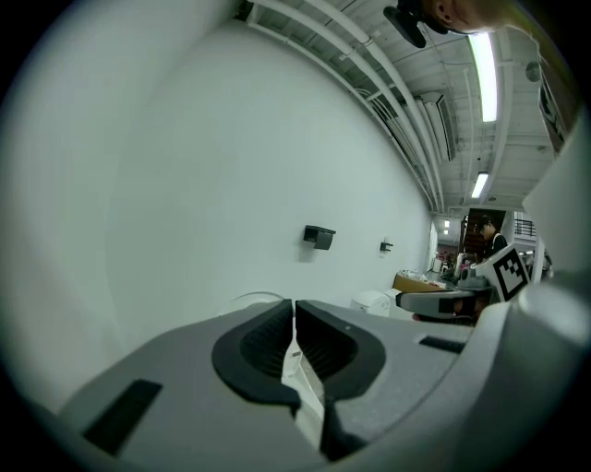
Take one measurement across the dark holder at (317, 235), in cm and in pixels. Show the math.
True size ~ 17.9 cm
Edge pixels: (303, 234), (331, 241)
Size in the image = sqrt((331 - 303)**2 + (241 - 234)**2) = 29 px
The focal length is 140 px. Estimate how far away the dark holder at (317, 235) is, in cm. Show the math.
Distance = focal length * true size / size in the image = 140 * 17.9 / 29 = 86.4 cm
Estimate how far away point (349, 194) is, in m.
1.080
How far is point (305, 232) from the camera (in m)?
0.874
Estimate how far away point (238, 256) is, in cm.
67.3
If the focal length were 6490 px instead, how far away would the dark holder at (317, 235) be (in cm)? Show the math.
Distance = focal length * true size / size in the image = 6490 * 17.9 / 29 = 4005.9 cm
